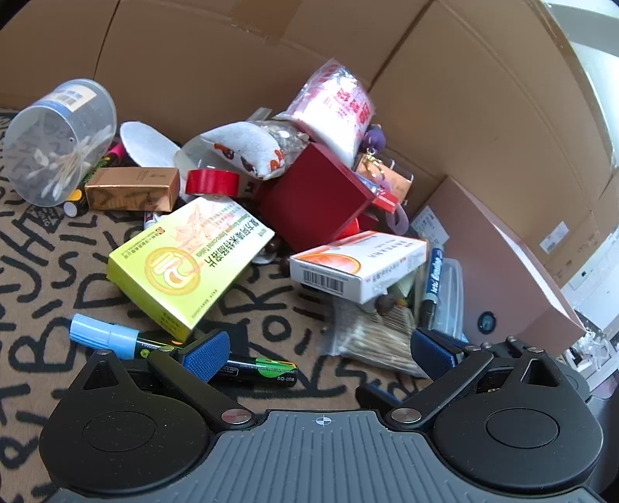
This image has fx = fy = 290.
State how much farther from the camera the red box seen at (313,197) is than the gold box seen at (132,188). Use cm. A rough figure will do. Approx. 6 cm.
At what distance from the camera does the pinkish box seen at (499,267) appear in cm? A rough figure will do. Approx. 29 cm.
So how much further back is point (335,51) than the light-blue cap seen at (116,339), then in cm? A rough figure will do. Approx. 15 cm.
distance from camera to the yellow-green medicine box seen at (190,267) in cm? A rough figure will do. Approx. 17 cm.
distance camera point (388,139)
Use cm. A rough figure will do. Approx. 36 cm.
